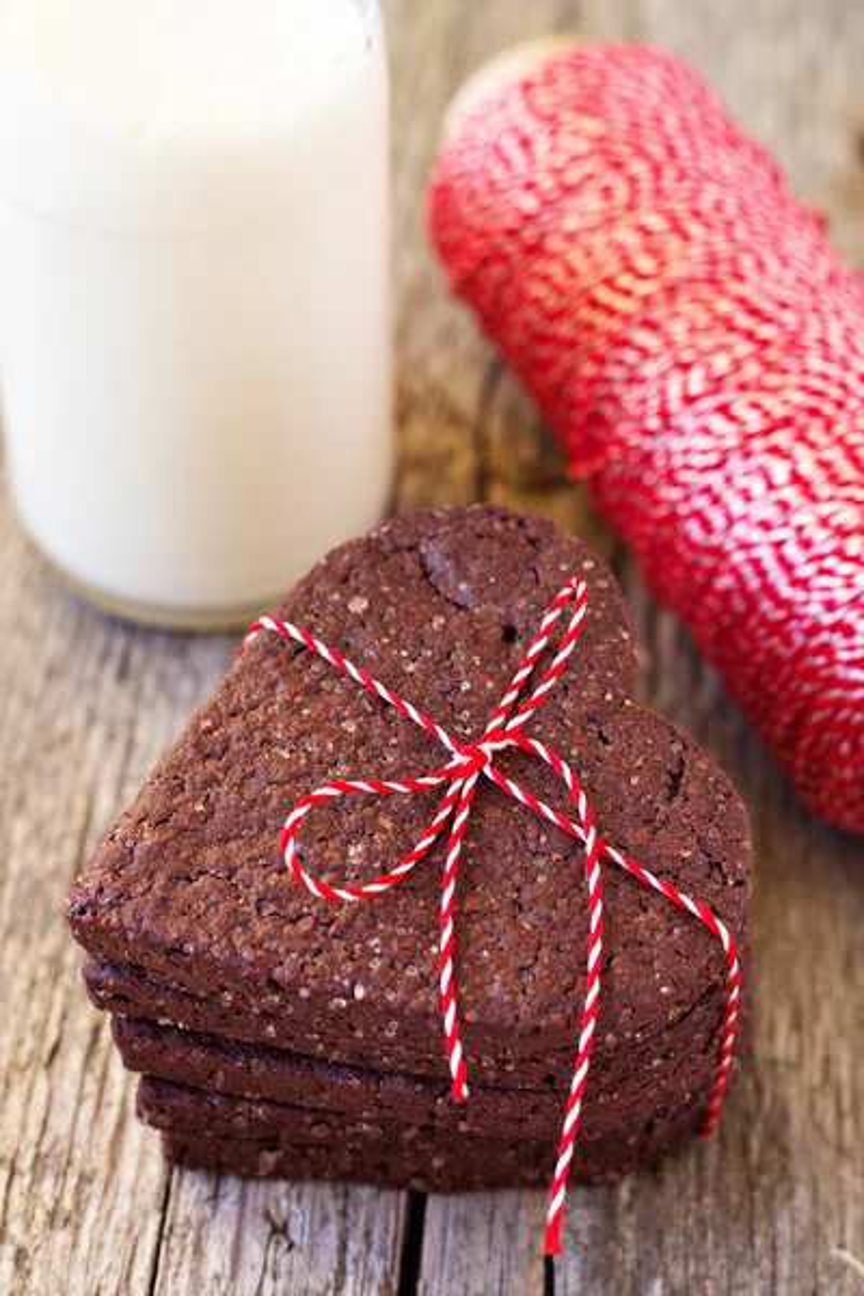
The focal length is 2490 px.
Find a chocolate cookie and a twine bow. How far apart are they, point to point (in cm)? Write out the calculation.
Chocolate cookie: at (515, 862), depth ≈ 26.2 cm
Twine bow: at (461, 811), depth ≈ 26.2 cm
Gap across the image ≈ 0.8 cm
Depth gap = 26.2 − 26.2 = 0.0 cm
Total distance = √(gap across the image² + depth gap²) = √(0.8² + 0.0²) = 0.8 cm
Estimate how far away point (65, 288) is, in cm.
29.2
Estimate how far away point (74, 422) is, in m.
0.308
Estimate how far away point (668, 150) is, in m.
0.331
